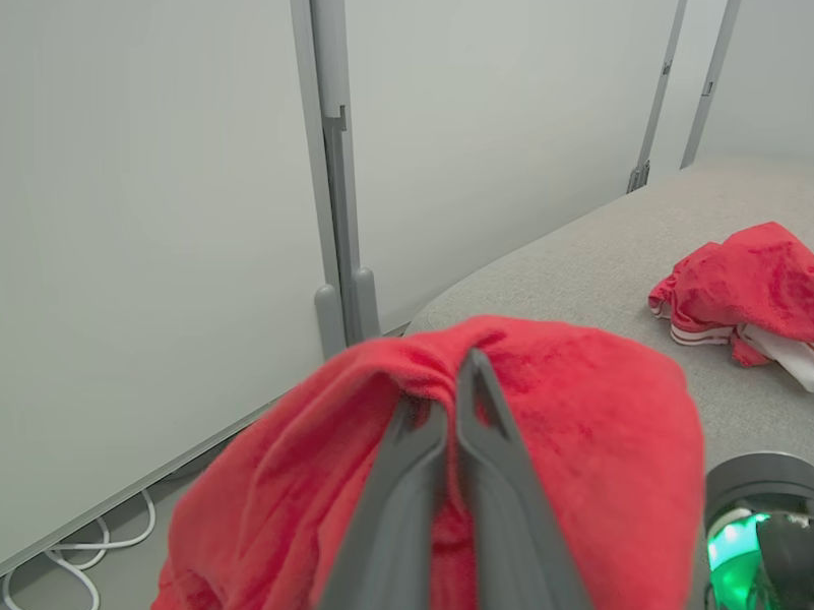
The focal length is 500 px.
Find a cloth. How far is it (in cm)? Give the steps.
Pixel: (750, 296)
Opposite edges: (758, 364), (802, 244)
Span in the image = sqrt((802 - 758)^2 + (364 - 244)^2) = 128 px
Real span: about 11.4 cm
Distance = focal length * real span / span in the image = 500 * 11.4 / 128 = 44.5 cm
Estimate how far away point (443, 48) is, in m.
0.772
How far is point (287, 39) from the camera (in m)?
0.590
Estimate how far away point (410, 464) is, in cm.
7.5
